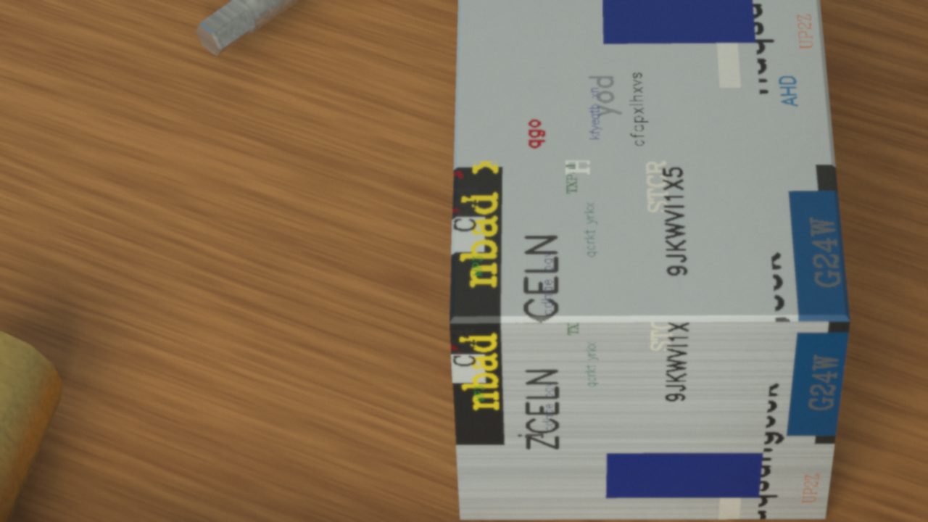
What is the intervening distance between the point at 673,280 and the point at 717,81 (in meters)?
0.049

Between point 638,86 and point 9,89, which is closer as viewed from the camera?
point 638,86

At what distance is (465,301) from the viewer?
0.466 m

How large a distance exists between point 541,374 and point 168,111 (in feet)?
0.465

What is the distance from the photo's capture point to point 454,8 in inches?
23.58

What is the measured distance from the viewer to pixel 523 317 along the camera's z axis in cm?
46.4

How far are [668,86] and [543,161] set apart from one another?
0.096 feet

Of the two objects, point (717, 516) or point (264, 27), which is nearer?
point (717, 516)

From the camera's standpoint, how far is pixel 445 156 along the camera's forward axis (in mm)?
570

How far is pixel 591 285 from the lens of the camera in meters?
0.468

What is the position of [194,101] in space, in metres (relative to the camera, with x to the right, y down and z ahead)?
(-0.058, -0.035, 0.583)

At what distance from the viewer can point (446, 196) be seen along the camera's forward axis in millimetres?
563

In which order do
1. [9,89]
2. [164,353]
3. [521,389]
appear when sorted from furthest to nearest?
[9,89]
[164,353]
[521,389]

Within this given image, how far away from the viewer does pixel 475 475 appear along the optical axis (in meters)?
0.498

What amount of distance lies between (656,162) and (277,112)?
12.1cm

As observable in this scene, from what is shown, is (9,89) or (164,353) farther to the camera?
(9,89)

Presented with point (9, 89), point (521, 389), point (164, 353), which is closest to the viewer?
point (521, 389)

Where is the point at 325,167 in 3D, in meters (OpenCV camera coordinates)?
(-0.029, -0.020, 0.569)

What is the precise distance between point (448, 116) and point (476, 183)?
0.315 feet

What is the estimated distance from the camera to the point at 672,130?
0.490 metres

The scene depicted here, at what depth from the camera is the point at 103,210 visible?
1.849ft

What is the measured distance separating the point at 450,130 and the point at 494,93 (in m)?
0.078

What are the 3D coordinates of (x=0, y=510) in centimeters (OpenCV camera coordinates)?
(-8.5, 4.6, 49.6)
